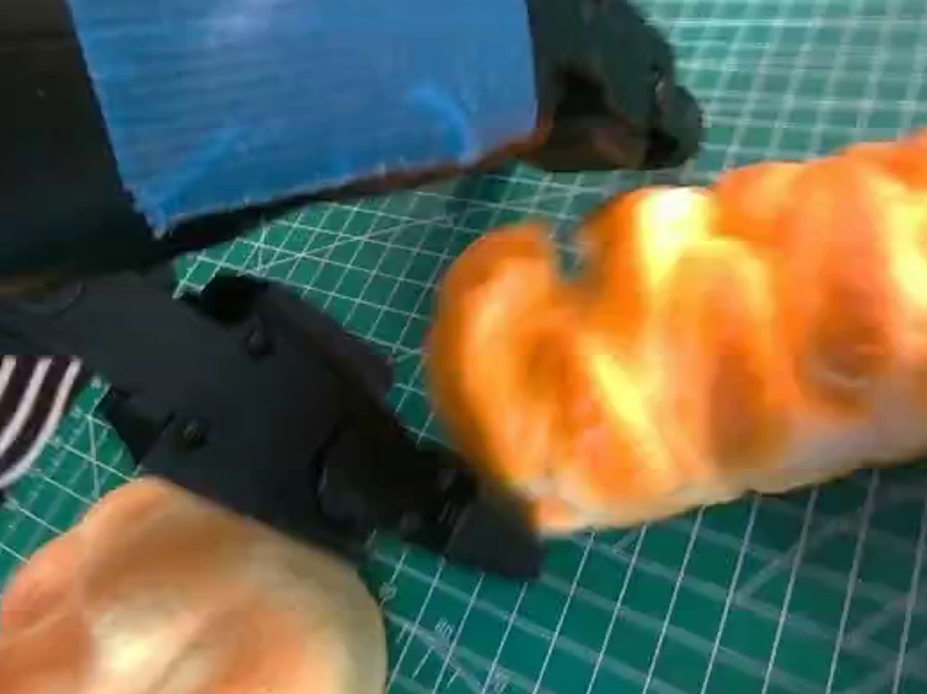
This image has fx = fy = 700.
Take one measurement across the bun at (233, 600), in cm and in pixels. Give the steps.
Real size ≈ 7.0 cm
Edge pixels: (2, 600), (375, 600)
Apparent size = 375 − 2 = 373 px
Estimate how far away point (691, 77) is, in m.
0.199
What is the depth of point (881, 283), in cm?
9.6
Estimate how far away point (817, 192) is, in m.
0.105
